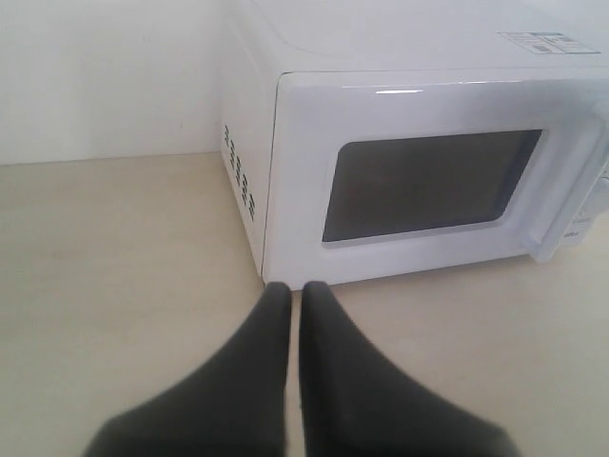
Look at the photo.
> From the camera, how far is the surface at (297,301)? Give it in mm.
106 mm
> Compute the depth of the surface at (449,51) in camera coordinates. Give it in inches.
18.0 in
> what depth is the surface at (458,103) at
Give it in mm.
415 mm
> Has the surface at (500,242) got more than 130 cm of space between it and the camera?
Nope
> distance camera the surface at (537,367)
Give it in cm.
48.6 cm
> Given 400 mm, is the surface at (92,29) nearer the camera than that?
Nope
